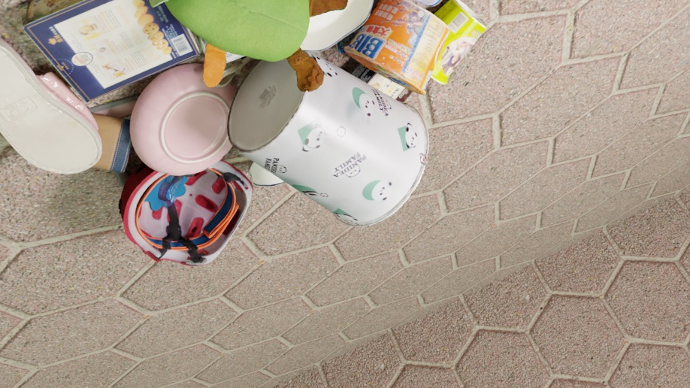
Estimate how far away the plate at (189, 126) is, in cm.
109.5
